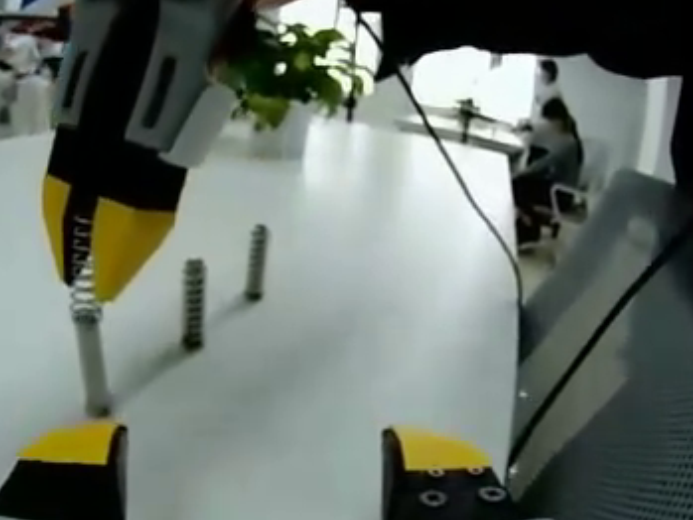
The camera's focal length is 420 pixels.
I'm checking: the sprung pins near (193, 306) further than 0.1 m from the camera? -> Yes.
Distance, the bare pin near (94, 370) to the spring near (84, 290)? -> 0.042 m.
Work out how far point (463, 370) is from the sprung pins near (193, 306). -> 0.186 m.
